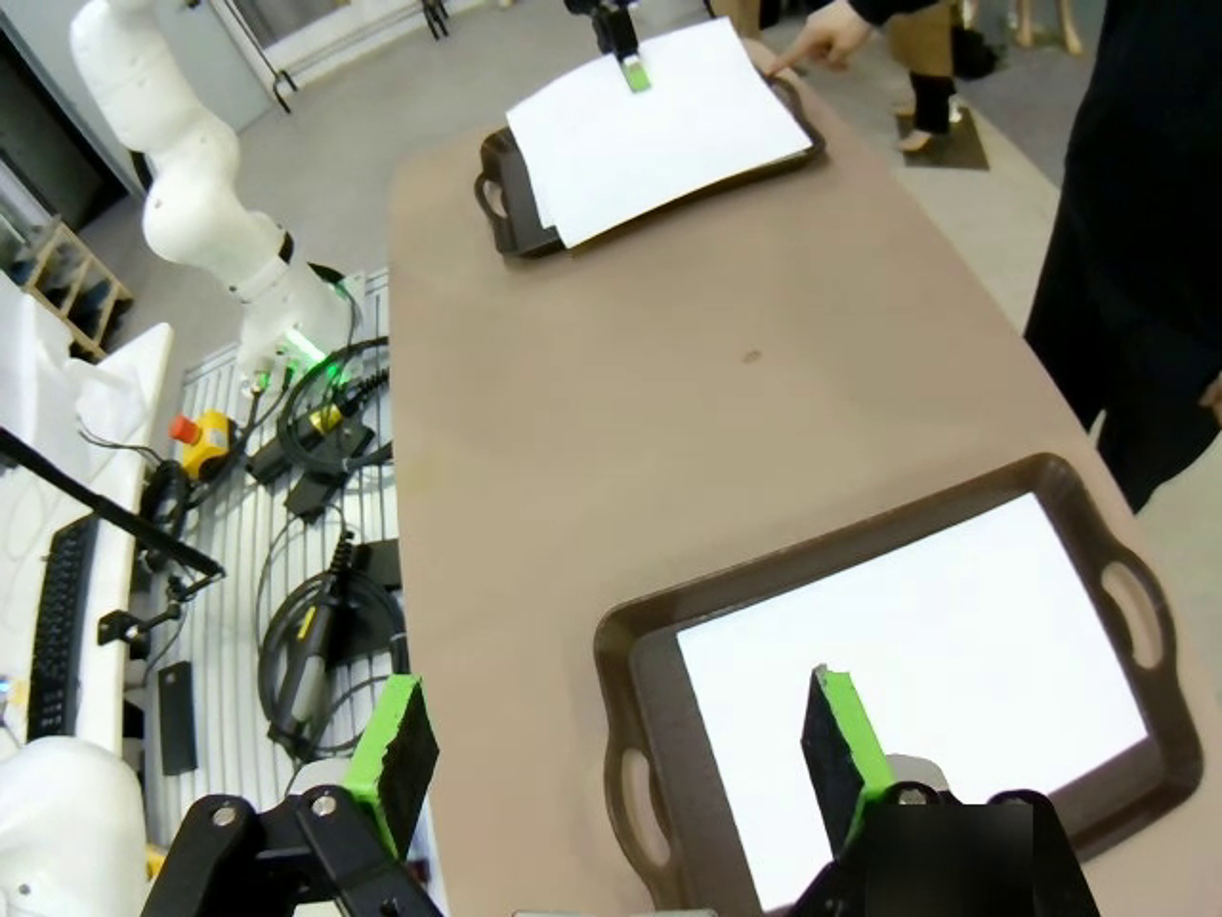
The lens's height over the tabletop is 49.0 cm.
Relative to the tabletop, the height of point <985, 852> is 39.4 cm.
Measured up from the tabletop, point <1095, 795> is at 0.0 cm.
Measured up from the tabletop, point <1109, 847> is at 2.3 cm.
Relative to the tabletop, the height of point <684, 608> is 1.6 cm.
